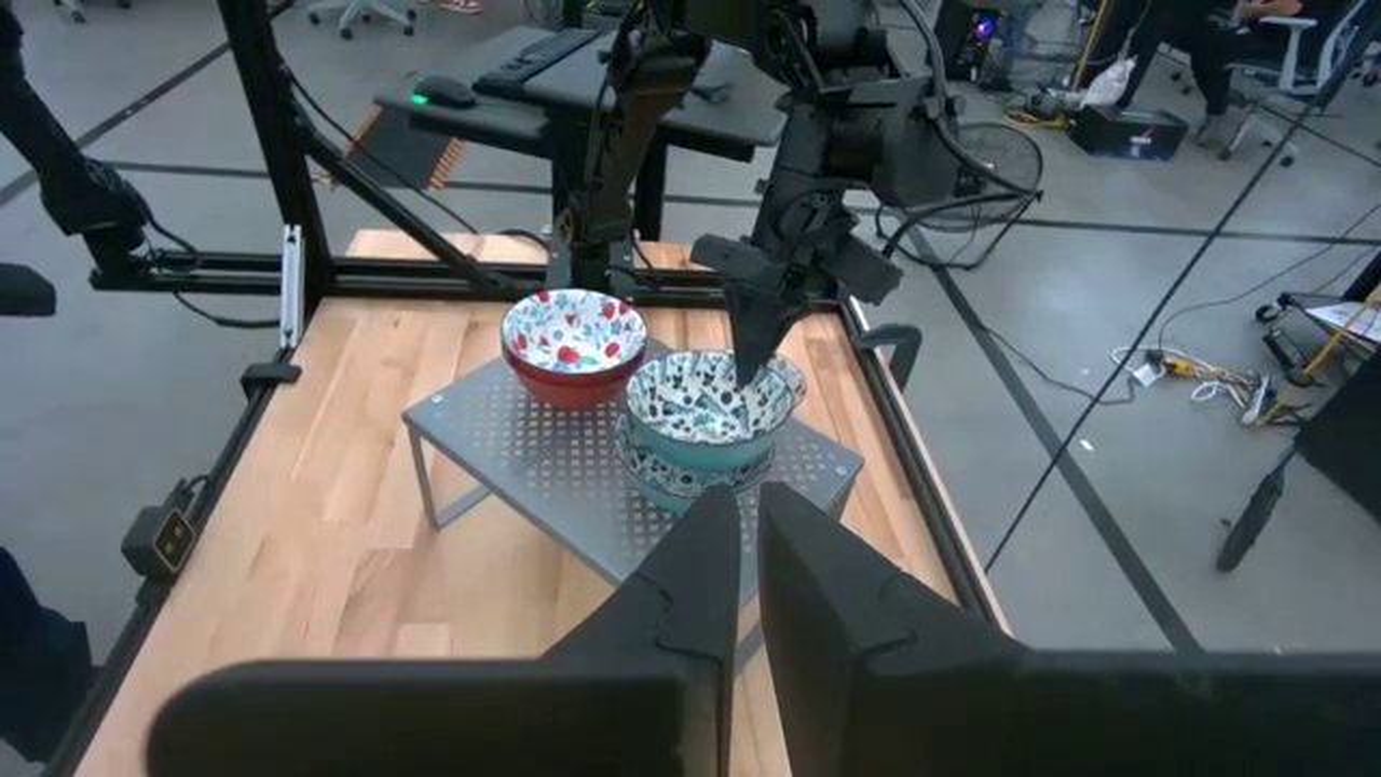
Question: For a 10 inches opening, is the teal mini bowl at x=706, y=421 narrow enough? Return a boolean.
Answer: True

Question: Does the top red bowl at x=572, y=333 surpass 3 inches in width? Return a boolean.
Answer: True

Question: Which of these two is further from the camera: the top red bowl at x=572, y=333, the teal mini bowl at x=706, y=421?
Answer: top red bowl

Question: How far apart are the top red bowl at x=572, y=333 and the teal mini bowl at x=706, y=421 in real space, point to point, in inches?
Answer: 6.2

